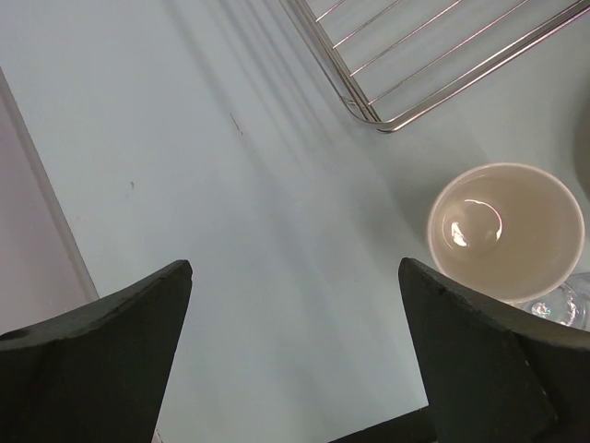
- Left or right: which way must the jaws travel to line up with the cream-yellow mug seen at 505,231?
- Right
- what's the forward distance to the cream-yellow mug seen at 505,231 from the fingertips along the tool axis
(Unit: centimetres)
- 8.5 centimetres
